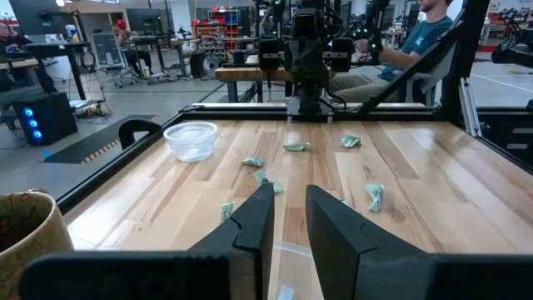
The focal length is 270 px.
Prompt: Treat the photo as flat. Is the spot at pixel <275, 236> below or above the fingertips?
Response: below

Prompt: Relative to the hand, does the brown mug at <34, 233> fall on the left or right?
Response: left

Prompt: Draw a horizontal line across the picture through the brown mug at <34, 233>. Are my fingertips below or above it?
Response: above

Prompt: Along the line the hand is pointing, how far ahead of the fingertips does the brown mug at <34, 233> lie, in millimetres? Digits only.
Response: 59

